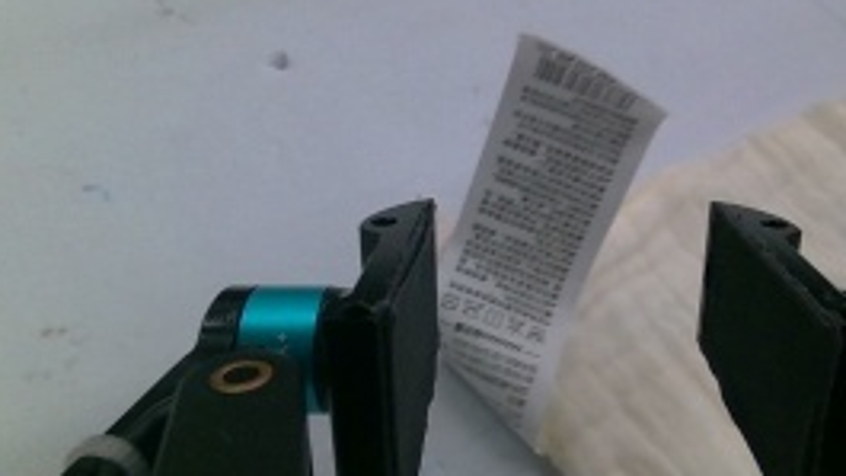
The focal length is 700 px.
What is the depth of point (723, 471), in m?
0.15
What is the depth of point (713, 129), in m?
0.21
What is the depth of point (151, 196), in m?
0.16
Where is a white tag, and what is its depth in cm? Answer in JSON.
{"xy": [573, 129], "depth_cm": 13.1}
